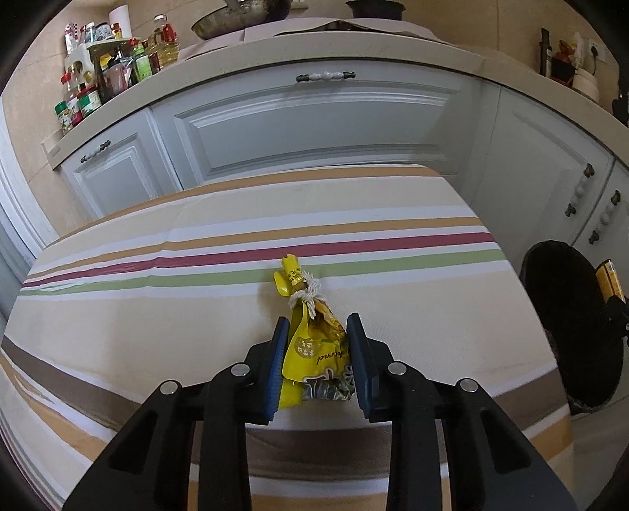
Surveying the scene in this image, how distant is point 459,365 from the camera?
4.21 inches

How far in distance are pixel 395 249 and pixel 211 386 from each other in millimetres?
144

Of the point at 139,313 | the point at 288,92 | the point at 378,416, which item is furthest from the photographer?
the point at 288,92

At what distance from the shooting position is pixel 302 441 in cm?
9.2

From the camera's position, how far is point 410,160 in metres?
0.563

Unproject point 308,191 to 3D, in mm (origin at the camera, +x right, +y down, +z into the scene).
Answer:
(-9, -70, 224)

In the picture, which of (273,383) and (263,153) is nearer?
(273,383)

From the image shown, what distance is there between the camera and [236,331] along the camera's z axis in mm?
135

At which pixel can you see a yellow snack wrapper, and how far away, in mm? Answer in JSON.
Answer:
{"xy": [311, 354], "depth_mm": 100}

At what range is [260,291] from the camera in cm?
15.3

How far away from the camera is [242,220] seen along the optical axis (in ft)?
0.666

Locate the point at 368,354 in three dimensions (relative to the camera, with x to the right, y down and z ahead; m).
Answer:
(0.018, 0.033, 0.082)

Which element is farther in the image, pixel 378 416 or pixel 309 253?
pixel 309 253

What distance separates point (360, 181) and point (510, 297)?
0.569 ft

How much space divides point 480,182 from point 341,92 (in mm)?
446

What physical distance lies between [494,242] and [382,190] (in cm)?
11.6

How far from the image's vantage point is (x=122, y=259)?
0.616 ft

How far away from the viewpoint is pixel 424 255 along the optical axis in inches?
6.31
